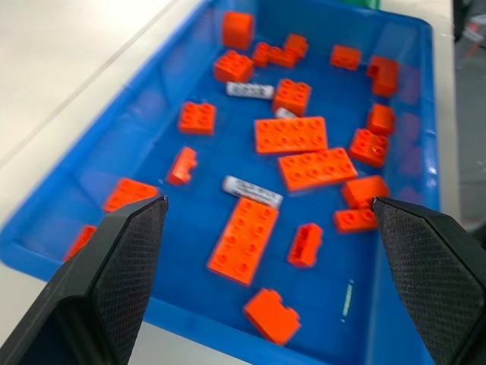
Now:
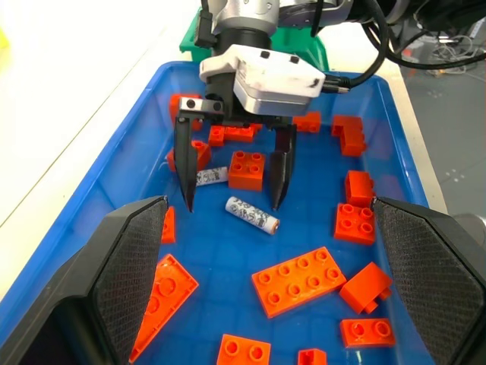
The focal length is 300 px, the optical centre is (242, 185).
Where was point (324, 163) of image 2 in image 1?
[354, 96]
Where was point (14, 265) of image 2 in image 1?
[81, 129]
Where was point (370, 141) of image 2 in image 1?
[401, 84]
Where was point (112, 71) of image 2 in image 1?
out of view
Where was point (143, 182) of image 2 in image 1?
[192, 84]
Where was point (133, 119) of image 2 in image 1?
[193, 22]
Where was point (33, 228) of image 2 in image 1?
[97, 105]
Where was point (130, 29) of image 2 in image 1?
out of view
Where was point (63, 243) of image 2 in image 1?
[130, 105]
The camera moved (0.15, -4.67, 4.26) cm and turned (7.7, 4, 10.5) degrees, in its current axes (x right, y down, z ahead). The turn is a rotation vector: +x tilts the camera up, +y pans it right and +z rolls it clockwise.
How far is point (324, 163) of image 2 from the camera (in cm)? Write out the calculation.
In image 1: (354, 96)
Lens distortion: small
Without the rotation = (354, 96) rotated by (-7.7, -4, -10.5) degrees = (314, 124)
Shift in y = 124 - 163 = -39 px
Pixels from centre = 124 - 185 = -61 px
Depth = (focal length × move down - pixels from centre × move ahead) / shift = (300 × (-4.67) - (-61) × 4.26) / (-39) = (-1401 - (-259.86)) / (-39) = -1141.14 / (-39) = 29.3 cm
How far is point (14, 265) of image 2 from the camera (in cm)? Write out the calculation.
In image 1: (81, 129)
Lens distortion: small
Without the rotation = (81, 129) rotated by (-7.7, -4, -10.5) degrees = (51, 201)
Shift in y = 201 - 265 = -64 px
Pixels from centre = 201 - 185 = 16 px
Depth = (focal length × move down - pixels from centre × move ahead) / shift = (300 × (-4.67) - 16 × 4.26) / (-64) = (-1401 - 68.16) / (-64) = -1469.16 / (-64) = 23.0 cm
